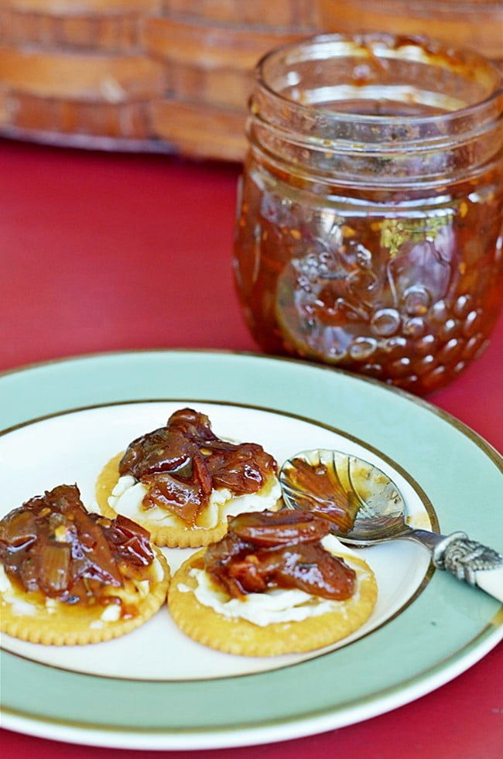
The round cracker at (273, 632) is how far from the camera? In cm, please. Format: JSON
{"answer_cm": 38.0}
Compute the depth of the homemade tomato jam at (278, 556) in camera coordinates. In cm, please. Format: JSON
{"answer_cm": 38.9}
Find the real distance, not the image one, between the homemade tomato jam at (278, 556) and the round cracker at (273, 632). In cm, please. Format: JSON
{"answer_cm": 1.9}
